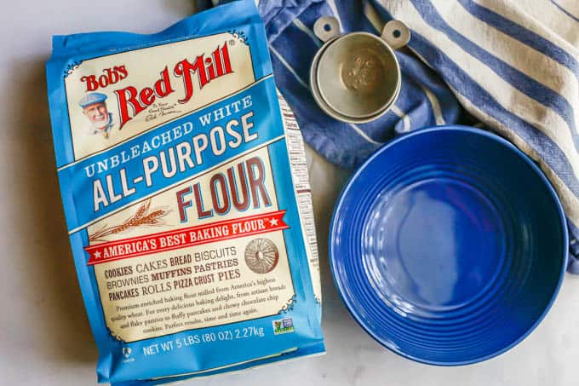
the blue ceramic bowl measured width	214 millimetres.
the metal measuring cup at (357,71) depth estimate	710 millimetres.
